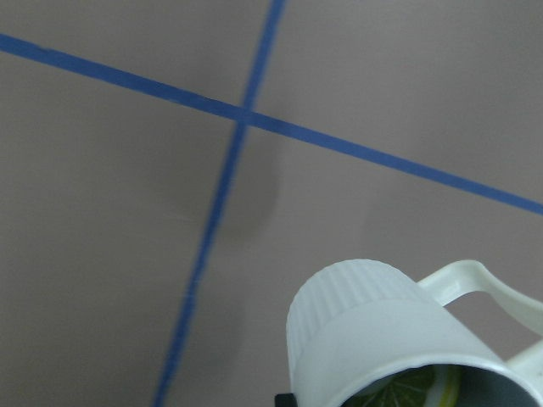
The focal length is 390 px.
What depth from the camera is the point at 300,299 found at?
0.606 feet

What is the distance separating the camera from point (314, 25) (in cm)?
29.0

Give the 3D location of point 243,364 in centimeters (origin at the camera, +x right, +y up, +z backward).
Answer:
(-2.3, -12.9, -32.1)

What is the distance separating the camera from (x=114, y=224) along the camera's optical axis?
27.5 cm

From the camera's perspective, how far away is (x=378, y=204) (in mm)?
331

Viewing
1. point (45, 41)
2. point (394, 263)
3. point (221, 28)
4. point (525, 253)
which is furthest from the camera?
point (525, 253)

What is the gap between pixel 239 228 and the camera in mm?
301

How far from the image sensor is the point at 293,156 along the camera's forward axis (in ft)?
0.993

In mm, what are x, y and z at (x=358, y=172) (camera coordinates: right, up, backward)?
(70, 27, -320)

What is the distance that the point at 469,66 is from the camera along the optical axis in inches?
13.13

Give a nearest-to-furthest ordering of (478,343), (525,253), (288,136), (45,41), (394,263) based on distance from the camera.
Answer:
(478,343) → (45,41) → (288,136) → (394,263) → (525,253)

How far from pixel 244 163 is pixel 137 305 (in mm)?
131

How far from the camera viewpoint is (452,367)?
17.5 centimetres

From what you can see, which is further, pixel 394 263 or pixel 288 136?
pixel 394 263

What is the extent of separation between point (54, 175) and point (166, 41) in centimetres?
11.5

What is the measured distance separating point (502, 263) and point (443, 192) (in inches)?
4.12

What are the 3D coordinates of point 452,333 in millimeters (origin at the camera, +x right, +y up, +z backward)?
(66, -47, -145)

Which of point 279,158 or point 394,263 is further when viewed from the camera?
point 394,263

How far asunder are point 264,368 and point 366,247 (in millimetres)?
132

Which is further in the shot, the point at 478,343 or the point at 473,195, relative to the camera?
the point at 473,195

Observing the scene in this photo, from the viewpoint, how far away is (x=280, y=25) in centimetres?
28.4

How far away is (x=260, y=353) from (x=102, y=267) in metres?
0.142

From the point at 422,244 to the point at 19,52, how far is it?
1.097 feet
